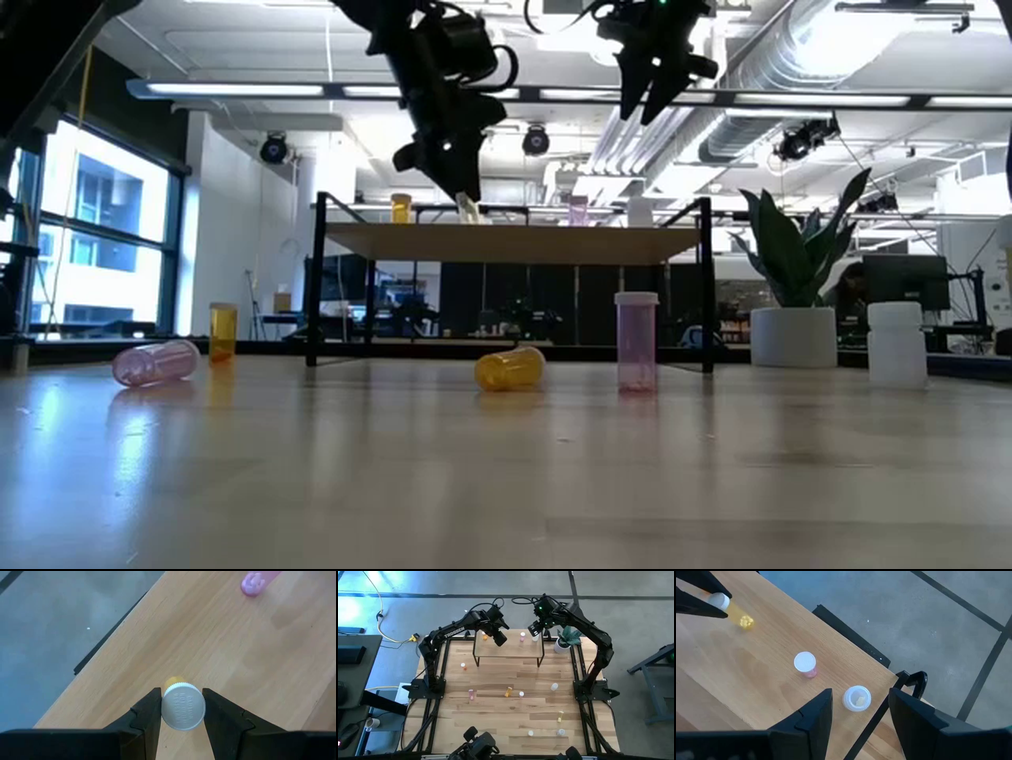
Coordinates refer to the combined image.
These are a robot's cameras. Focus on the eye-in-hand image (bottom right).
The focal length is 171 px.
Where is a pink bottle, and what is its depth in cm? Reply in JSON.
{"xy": [805, 663], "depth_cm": 20.9}
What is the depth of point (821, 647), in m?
0.28
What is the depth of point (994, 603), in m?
1.56
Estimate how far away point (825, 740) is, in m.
0.08
